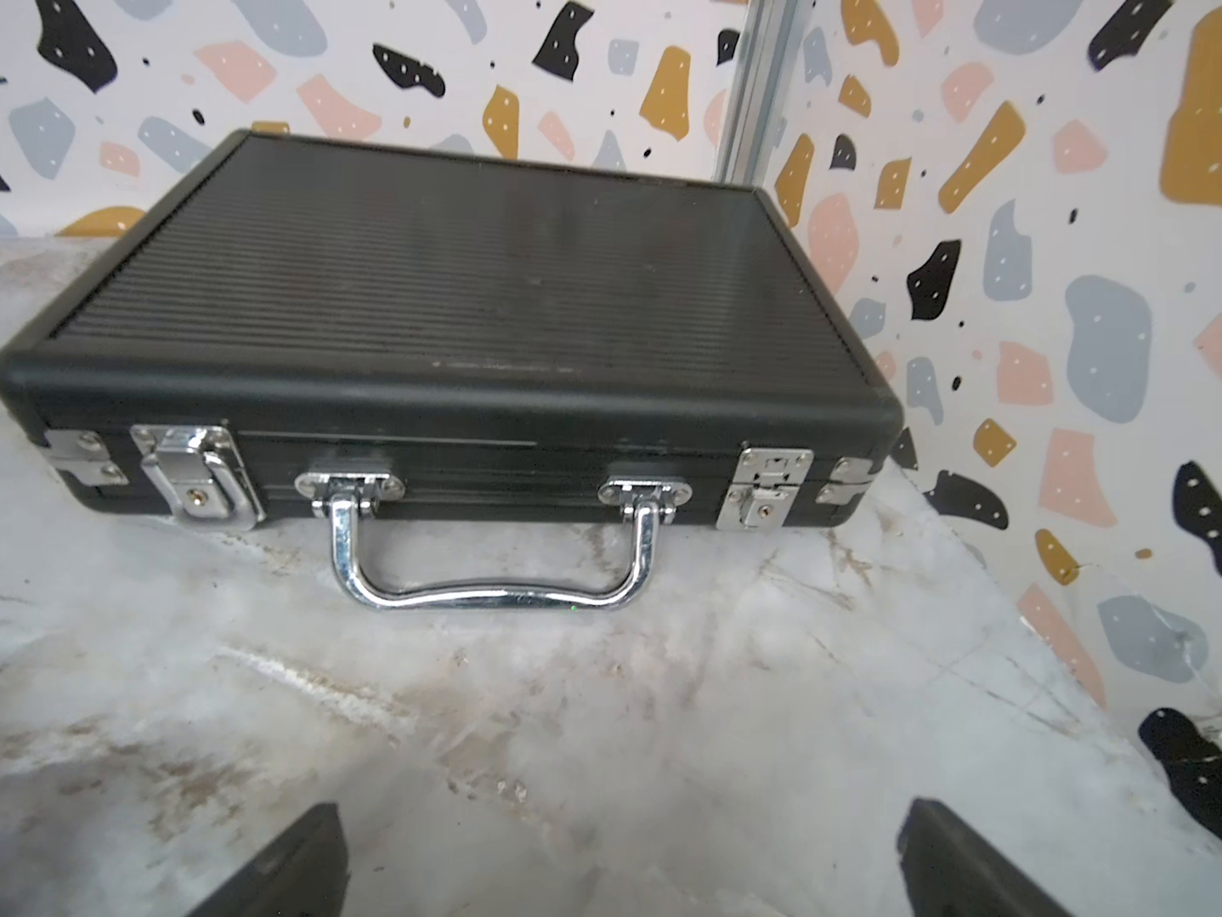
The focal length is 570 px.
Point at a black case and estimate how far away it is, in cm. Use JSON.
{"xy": [518, 331], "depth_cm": 21.2}
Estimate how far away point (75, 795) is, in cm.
15.4
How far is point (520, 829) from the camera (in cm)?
16.4
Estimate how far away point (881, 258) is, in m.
0.36
